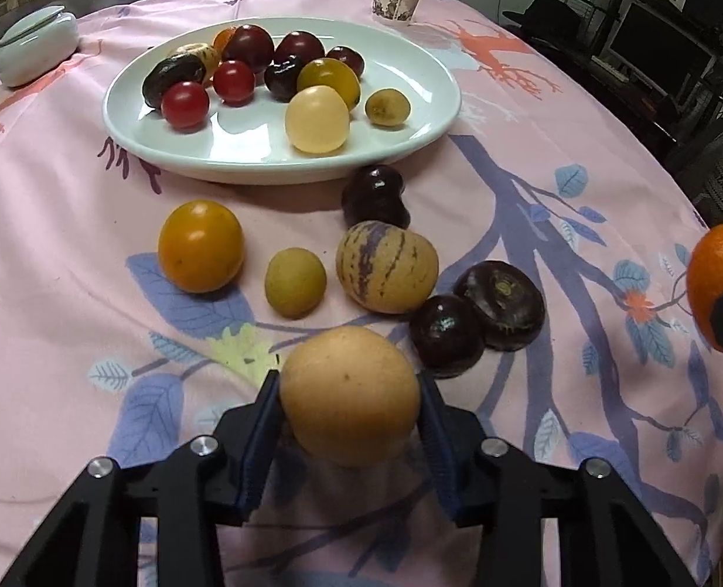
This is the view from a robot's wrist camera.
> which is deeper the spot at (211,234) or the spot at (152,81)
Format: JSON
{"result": "spot at (152,81)"}
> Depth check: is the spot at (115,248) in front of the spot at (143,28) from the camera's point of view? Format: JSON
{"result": true}
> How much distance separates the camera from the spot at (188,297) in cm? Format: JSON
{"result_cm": 14.7}
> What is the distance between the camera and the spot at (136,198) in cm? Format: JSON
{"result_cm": 17.0}
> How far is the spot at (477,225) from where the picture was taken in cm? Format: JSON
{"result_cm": 19.4}
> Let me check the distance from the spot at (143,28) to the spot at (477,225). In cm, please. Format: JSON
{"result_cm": 49.7}
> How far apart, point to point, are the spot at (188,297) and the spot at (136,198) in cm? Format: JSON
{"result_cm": 7.8}
